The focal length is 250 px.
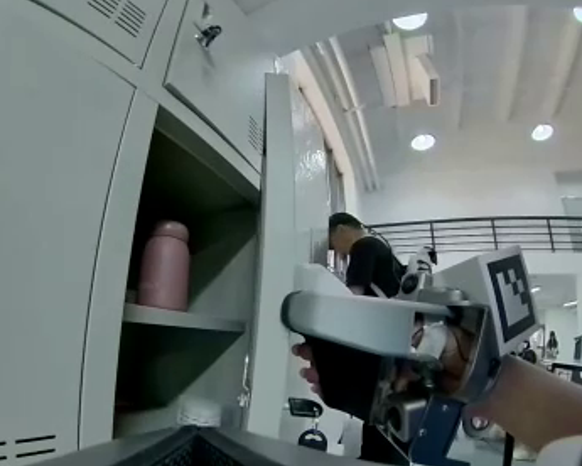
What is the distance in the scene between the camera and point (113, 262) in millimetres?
167

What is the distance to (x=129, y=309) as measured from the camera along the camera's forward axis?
0.22m

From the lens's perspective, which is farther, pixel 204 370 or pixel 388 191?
pixel 388 191

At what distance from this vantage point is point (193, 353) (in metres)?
0.45

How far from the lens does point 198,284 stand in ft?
1.66

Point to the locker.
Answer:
(189, 299)

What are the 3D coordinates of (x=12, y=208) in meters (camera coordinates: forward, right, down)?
(0.101, -0.166, -0.030)

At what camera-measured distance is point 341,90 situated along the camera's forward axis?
4759mm

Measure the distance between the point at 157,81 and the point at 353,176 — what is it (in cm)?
675.4

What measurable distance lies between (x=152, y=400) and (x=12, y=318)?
0.51 metres

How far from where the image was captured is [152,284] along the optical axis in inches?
12.03

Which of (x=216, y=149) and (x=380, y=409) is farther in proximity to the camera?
(x=216, y=149)

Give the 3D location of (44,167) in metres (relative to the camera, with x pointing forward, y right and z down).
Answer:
(0.127, -0.161, -0.059)

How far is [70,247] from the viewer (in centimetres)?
13.4

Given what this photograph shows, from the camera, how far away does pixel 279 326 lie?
6.33 inches

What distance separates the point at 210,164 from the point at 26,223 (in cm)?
26.2

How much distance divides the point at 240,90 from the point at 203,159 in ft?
0.61

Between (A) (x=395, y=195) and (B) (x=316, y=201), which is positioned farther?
(A) (x=395, y=195)
